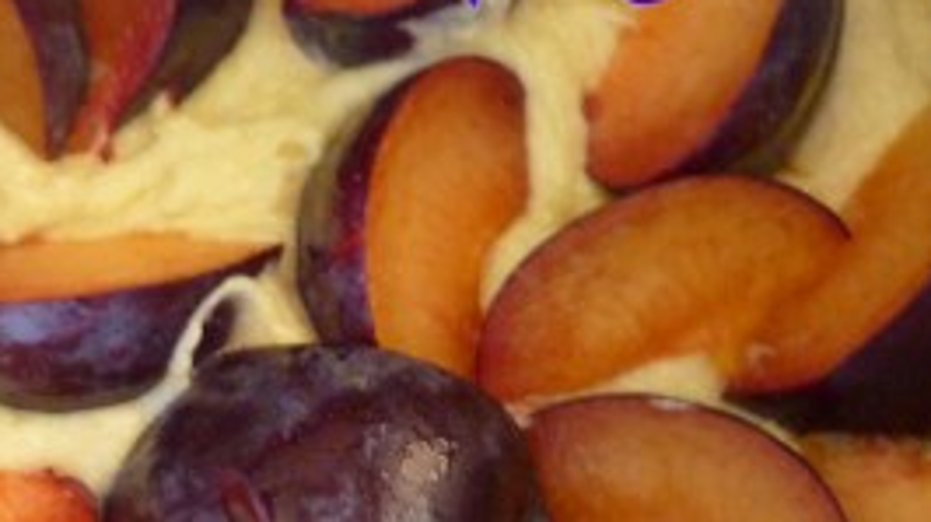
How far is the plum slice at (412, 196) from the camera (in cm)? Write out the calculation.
Endpoints: (463, 55), (463, 374)
True size ≈ 4.6 cm
Size in the image = 374 - 55 = 319 px
Focal length ≈ 1810 px
Distance = focal length × true size / size in the image = 1810 × 4.6 / 319 = 26.1 cm
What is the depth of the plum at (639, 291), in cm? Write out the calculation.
Endpoints: (487, 310), (844, 245)
True size ≈ 5.1 cm
Size in the image = √((844 - 487)² + (310 - 245)²) = 363 px
Distance = focal length × true size / size in the image = 1810 × 5.1 / 363 = 25.4 cm
